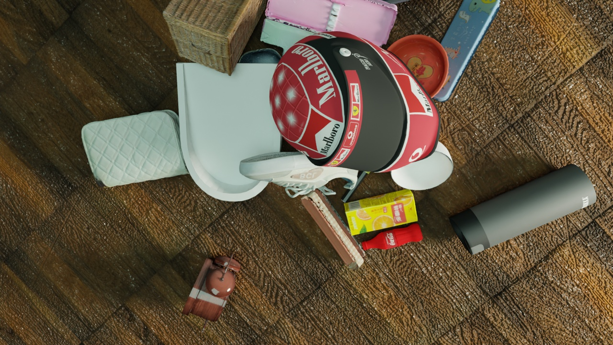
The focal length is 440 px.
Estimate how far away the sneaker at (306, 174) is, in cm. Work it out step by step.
Opposite edges: (240, 173), (358, 173)
True span parallel to the image plane ≈ 21.8 cm
Span in the image = 358 − 240 = 118 px
Distance = focal length × true span / span in the image = 440 × 21.8 / 118 = 81.3 cm
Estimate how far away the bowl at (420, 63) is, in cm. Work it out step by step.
Opposite edges: (398, 39), (442, 87)
True span parallel to the image plane ≈ 12.0 cm
Span in the image = √((442 − 398)² + (87 − 39)²) = 65 px
Distance = focal length × true span / span in the image = 440 × 12.0 / 65 = 81.2 cm
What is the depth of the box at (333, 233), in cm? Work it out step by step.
Opposite edges: (308, 193), (360, 266)
True span parallel to the image plane ≈ 18.2 cm
Span in the image = √((360 − 308)² + (266 − 193)²) = 90 px
Distance = focal length × true span / span in the image = 440 × 18.2 / 90 = 89.0 cm
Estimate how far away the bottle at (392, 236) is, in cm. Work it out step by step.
Opposite edges: (362, 247), (421, 230)
True span parallel to the image plane ≈ 12.3 cm
Span in the image = √((421 − 362)² + (247 − 230)²) = 61 px
Distance = focal length × true span / span in the image = 440 × 12.3 / 61 = 88.7 cm
